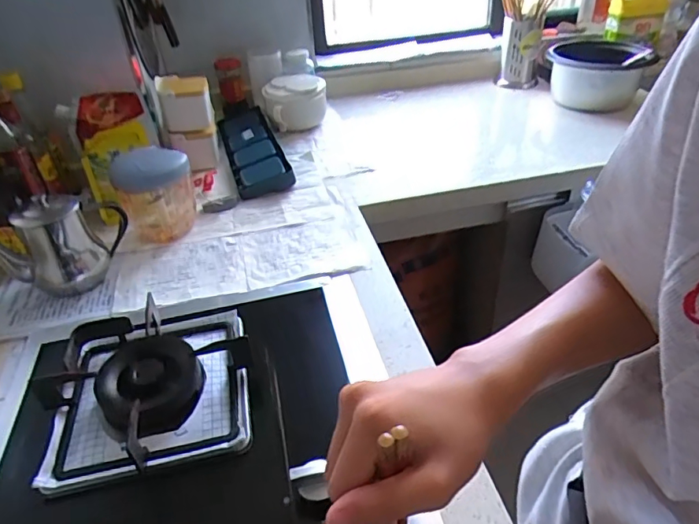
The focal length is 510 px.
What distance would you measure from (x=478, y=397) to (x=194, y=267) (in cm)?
59.7

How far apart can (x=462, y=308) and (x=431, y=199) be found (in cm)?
60.3

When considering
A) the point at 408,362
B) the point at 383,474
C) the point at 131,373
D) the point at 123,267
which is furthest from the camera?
the point at 123,267

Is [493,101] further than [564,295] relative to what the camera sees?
Yes

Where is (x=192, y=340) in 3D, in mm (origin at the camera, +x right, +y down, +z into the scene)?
(-199, 99, 647)

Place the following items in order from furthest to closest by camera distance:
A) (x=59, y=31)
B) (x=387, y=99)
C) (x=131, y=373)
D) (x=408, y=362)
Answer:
1. (x=387, y=99)
2. (x=59, y=31)
3. (x=408, y=362)
4. (x=131, y=373)

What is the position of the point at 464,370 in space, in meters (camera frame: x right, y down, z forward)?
(0.070, 0.066, 0.311)

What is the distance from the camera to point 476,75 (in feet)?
4.783

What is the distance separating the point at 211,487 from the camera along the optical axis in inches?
22.26

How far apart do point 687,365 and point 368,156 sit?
1108 millimetres

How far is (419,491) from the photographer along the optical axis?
0.833 feet

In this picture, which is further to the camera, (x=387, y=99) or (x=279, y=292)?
(x=387, y=99)

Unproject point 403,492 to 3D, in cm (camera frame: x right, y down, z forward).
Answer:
(2.7, 11.5, 25.3)

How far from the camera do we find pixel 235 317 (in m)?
0.670

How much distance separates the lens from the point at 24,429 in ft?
2.563

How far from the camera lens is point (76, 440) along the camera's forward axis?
0.527 metres

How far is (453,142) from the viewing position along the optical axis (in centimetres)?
138.3

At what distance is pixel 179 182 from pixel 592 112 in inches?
38.04

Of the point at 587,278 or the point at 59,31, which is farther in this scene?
the point at 59,31

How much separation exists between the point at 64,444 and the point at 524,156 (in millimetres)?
1270

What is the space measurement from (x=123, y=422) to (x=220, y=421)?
9.7 centimetres

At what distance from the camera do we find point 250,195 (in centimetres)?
94.4

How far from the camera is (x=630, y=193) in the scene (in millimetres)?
313
